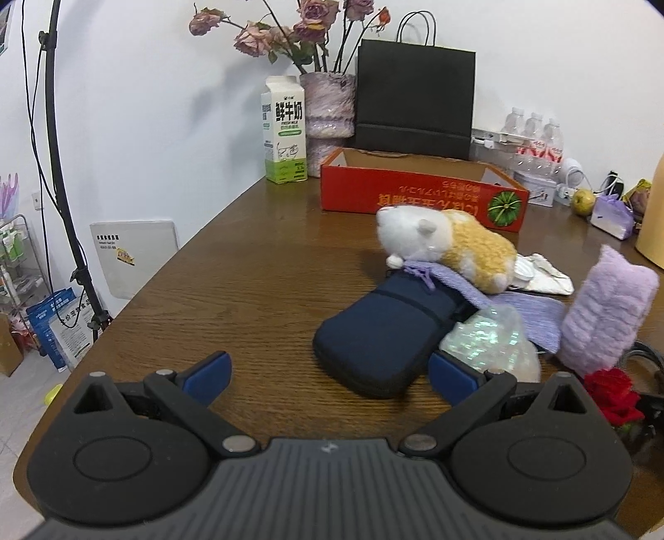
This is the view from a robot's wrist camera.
The dark-blue zipped fabric pouch @ (x=382, y=337) closer than 9.7 inches to the lens? Write 1 for yes and 0 for no. Answer: 1
What is the depth value of pixel (x=318, y=391)? (in inches) Tell me briefly. Answer: 7.3 inches or so.
Please report the distance between the lens and pixel (x=342, y=148). (in inches) Tell me briefly. Answer: Close to 24.7 inches.
How far away does pixel (x=284, y=425) sit from the point where this was shot? (in inches) Tell me briefly. Answer: Roughly 6.4 inches.
Give an estimate of the distance between the dark-blue zipped fabric pouch @ (x=382, y=337) and pixel (x=274, y=263). (in inches) Tell me briefly. Answer: Best guess: 6.7 inches.
